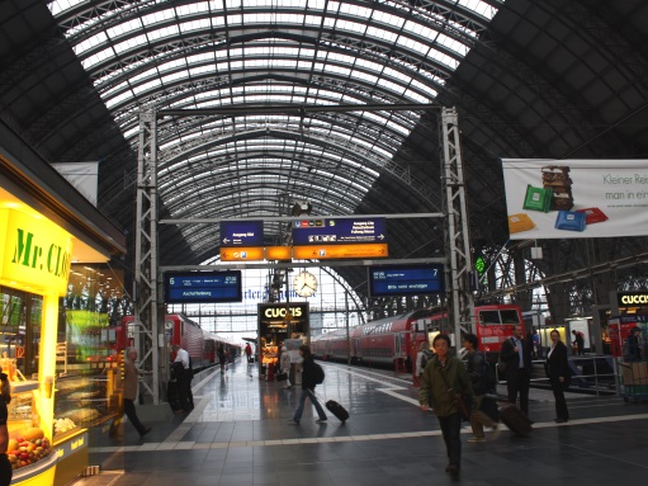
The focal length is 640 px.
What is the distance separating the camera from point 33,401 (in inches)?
275

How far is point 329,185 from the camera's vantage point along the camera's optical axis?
179ft

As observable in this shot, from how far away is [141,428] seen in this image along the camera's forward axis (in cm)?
1141

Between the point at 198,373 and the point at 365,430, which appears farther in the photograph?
the point at 198,373

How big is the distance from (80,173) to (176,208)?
41163 mm

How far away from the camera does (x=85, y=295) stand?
1038 centimetres

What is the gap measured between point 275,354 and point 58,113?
584 inches

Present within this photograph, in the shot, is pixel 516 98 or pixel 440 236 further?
pixel 440 236

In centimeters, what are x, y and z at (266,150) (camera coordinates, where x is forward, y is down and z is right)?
(4815, -700, -432)

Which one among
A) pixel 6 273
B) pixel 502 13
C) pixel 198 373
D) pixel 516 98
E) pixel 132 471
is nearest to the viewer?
pixel 6 273

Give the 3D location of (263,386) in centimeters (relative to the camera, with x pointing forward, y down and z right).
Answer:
(2540, 571, -243)

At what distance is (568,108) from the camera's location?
2866 cm

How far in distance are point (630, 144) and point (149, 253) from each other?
23.2m

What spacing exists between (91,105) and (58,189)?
25.5 meters

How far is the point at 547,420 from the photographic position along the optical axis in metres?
11.8

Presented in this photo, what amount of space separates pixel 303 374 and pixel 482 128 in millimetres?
25244

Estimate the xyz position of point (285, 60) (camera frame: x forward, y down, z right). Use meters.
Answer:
(33.92, -9.72, -2.03)

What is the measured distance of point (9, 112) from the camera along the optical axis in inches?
1069

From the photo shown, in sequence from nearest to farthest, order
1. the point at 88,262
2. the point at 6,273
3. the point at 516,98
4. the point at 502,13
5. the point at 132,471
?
the point at 6,273, the point at 132,471, the point at 88,262, the point at 502,13, the point at 516,98

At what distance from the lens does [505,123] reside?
3172cm

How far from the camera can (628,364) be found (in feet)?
44.8

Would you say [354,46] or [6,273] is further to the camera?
[354,46]

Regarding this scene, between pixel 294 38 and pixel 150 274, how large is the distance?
17570 millimetres
